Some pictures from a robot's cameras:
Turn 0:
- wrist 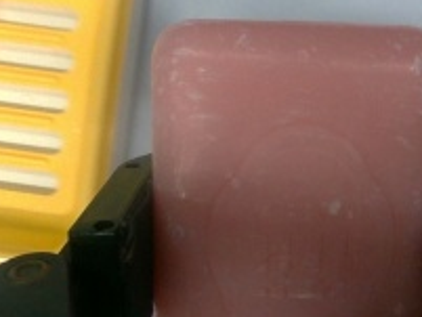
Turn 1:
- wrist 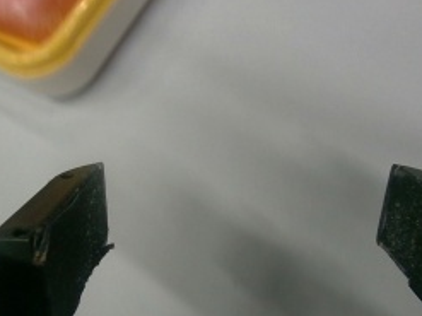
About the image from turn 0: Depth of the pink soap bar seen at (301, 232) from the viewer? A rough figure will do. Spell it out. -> seven centimetres
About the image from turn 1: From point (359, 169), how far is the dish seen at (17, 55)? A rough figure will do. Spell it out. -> fifteen centimetres
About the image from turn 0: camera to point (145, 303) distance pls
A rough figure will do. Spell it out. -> seven centimetres
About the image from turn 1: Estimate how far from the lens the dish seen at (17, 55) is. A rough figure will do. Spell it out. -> fifteen centimetres
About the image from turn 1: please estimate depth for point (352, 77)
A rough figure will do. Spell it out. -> seventeen centimetres
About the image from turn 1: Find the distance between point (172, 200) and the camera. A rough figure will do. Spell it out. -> sixteen centimetres
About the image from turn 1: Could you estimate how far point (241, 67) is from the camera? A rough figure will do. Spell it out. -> eighteen centimetres
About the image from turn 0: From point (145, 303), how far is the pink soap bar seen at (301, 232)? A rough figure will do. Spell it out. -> three centimetres
